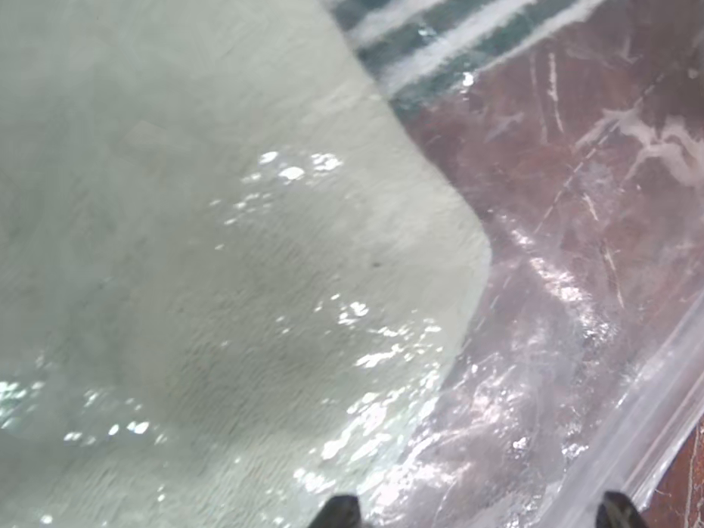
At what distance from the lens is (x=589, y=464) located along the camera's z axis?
0.204m

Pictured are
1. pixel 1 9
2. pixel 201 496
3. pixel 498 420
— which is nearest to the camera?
pixel 1 9

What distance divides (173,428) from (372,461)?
5.4cm

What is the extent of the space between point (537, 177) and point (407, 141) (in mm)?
74

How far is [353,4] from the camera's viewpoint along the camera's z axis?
0.146m

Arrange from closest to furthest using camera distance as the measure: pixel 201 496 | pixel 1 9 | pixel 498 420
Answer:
pixel 1 9
pixel 201 496
pixel 498 420

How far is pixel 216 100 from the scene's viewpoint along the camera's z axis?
13.9 cm

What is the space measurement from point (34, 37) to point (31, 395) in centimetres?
7.6

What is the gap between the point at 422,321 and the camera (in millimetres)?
158

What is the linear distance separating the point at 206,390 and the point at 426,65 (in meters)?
0.105

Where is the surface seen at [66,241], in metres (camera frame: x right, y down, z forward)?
(-0.063, -0.005, 0.136)

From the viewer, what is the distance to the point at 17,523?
0.144 m

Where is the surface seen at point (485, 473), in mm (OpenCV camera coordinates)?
(53, 77, 197)

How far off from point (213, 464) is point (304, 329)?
39mm

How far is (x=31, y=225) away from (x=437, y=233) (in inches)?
3.87

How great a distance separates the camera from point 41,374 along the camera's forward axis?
0.140 meters

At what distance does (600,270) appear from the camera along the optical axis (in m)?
0.202

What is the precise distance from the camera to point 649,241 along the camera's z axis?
0.206m

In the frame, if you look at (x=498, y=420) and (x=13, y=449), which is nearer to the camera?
(x=13, y=449)

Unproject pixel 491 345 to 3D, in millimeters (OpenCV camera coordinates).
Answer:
(56, 30, 195)

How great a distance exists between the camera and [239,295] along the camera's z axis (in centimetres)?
14.4

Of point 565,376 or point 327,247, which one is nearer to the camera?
point 327,247

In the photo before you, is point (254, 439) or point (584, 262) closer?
point (254, 439)
